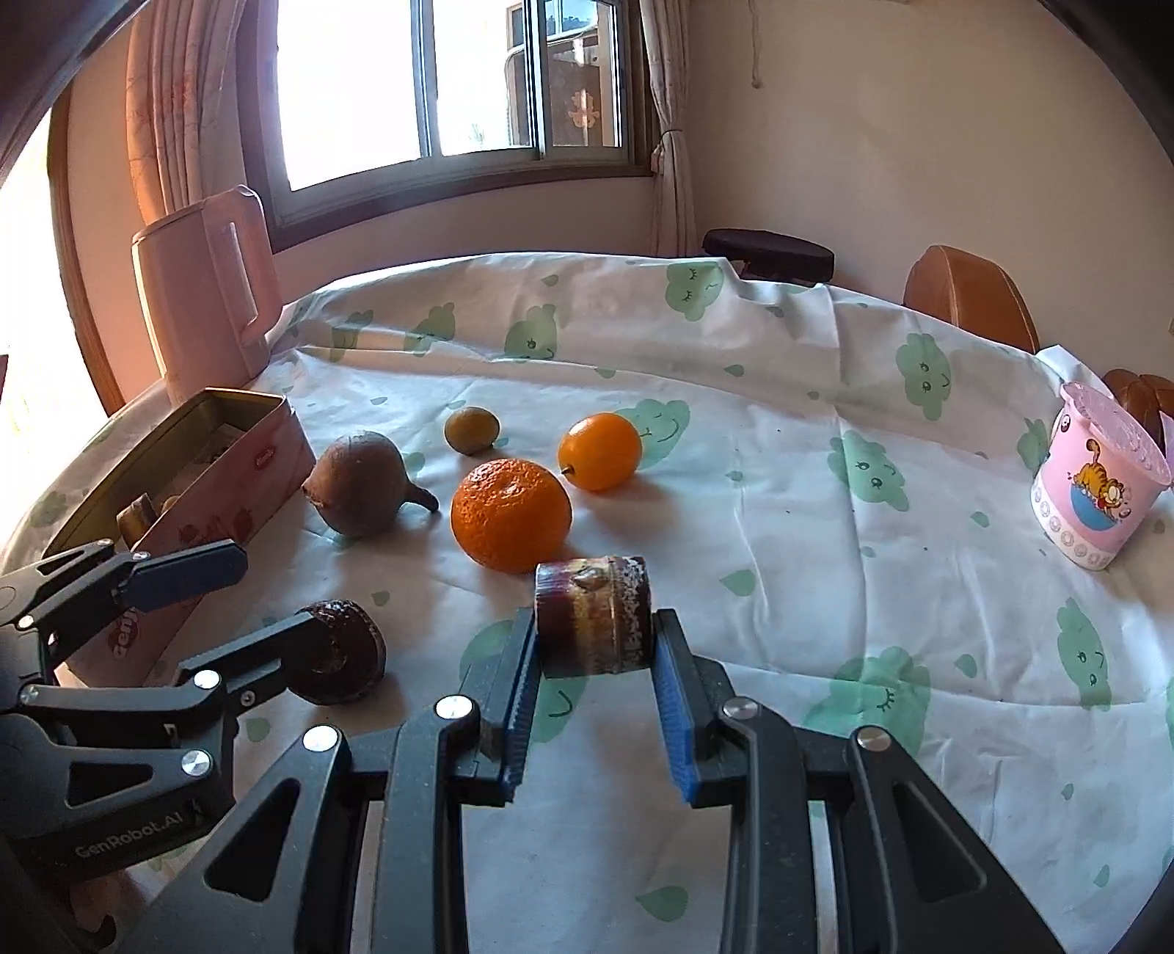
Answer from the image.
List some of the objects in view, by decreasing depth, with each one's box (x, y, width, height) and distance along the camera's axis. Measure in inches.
- black stool: [702, 229, 132, 56], 60.9 in
- brown round fruit: [444, 407, 56, 49], 9.0 in
- small orange fruit: [558, 412, 84, 80], 7.7 in
- small orange fruit: [451, 459, 121, 115], 6.2 in

